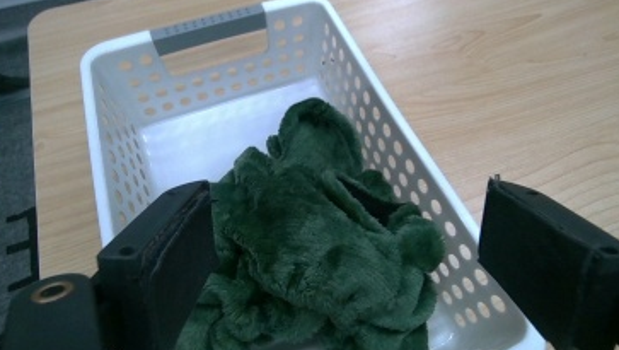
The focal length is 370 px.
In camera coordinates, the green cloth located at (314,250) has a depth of 0.17 metres.
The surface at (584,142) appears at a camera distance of 0.30 metres.
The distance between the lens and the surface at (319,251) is 0.17 metres.
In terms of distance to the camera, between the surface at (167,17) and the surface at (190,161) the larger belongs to the surface at (167,17).
